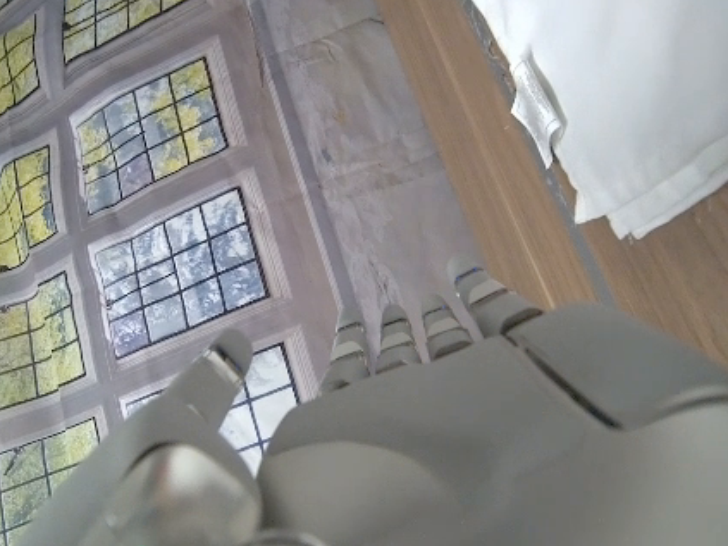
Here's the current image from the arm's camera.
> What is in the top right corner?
It is a white cloth with a small tag.
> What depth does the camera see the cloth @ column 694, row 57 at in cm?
14.2 cm.
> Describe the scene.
A grey robotic hand reaches over a wood-look surface. On the left is a wrinkled sheet printed with a picture of windows and foliage. Some folded fabric lies on the opposite side.
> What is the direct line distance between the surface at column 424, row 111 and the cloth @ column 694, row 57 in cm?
44.6 cm.
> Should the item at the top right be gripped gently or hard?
Gently
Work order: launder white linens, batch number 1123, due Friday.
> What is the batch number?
The batch number is 1123.
